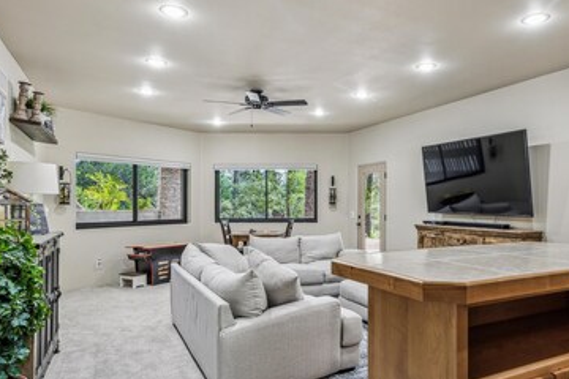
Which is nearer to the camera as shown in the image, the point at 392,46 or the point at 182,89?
the point at 392,46

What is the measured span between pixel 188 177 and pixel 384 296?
710 centimetres

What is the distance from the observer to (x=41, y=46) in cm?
410

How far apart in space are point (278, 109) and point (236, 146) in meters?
2.97

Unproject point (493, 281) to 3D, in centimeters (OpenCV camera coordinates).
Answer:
(67, 29, 128)

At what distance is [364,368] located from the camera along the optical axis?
10.9ft

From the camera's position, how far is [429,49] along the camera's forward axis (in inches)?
149

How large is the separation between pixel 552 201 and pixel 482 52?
184 centimetres

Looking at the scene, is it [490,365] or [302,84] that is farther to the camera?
[302,84]

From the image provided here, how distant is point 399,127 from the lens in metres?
6.93

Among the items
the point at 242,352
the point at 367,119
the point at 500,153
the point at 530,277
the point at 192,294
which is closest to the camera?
the point at 530,277

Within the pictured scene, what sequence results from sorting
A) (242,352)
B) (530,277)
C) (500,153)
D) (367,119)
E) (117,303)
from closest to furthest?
(530,277)
(242,352)
(500,153)
(117,303)
(367,119)

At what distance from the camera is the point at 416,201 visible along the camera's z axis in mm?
6536

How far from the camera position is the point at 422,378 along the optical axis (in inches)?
54.9

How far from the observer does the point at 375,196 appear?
7.76m

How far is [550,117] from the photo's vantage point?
4330 millimetres

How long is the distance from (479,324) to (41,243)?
2926mm

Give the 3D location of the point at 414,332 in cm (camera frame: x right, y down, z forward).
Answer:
(46, 50, 144)

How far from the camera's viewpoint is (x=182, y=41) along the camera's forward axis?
382 centimetres

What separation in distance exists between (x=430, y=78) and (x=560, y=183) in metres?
1.81

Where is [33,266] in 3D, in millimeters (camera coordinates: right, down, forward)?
(-1382, 433, 2570)

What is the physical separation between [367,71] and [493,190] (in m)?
2.11

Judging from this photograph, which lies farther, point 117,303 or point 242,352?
point 117,303
